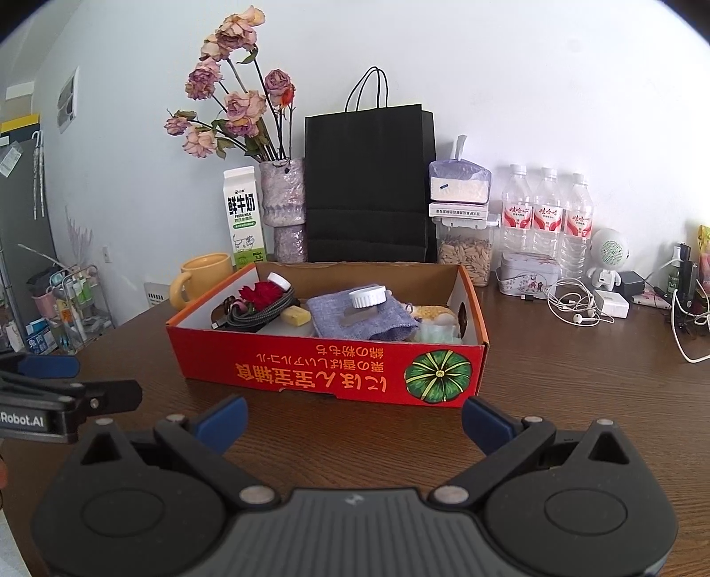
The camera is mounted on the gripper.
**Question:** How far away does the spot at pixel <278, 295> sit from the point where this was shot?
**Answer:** Approx. 38.3 centimeters.

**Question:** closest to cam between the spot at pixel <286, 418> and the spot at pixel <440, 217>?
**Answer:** The spot at pixel <286, 418>.

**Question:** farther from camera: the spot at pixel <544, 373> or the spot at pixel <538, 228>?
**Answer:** The spot at pixel <538, 228>.

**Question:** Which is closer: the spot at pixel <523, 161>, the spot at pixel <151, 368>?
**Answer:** The spot at pixel <151, 368>.

